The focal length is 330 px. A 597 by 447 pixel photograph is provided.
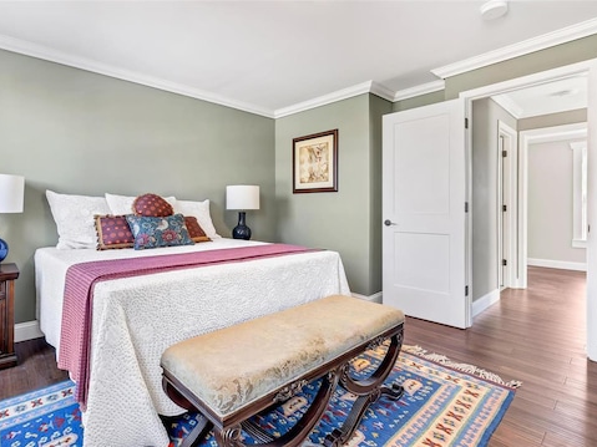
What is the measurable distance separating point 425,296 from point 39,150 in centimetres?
366

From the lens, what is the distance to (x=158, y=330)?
1.43 meters

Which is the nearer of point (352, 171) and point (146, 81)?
point (146, 81)

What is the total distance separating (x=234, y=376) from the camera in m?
1.14

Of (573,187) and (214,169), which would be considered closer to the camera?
(214,169)

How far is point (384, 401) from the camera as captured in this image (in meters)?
1.85

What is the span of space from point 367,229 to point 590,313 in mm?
1853

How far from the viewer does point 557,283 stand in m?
5.05

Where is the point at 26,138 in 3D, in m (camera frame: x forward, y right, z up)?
(2.49, -2.17, 0.67)

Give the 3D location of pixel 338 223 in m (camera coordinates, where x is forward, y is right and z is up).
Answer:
(3.94, 0.45, 0.00)

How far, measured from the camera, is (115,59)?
2788 millimetres

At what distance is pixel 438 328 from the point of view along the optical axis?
3.11m

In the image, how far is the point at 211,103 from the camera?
149 inches

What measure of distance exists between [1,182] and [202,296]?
1.59 metres

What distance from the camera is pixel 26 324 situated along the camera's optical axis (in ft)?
8.20

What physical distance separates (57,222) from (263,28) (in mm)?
2145

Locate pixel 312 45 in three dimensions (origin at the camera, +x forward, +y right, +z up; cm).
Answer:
(270, 10, 143)

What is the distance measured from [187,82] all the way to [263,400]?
320 cm

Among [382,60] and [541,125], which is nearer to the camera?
[382,60]

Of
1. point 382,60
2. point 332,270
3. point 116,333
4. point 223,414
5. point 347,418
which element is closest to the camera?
point 223,414

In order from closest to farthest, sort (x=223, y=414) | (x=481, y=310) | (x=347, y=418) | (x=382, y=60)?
(x=223, y=414) → (x=347, y=418) → (x=382, y=60) → (x=481, y=310)

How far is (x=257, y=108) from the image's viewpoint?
14.0ft

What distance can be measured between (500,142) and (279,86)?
2.85 metres
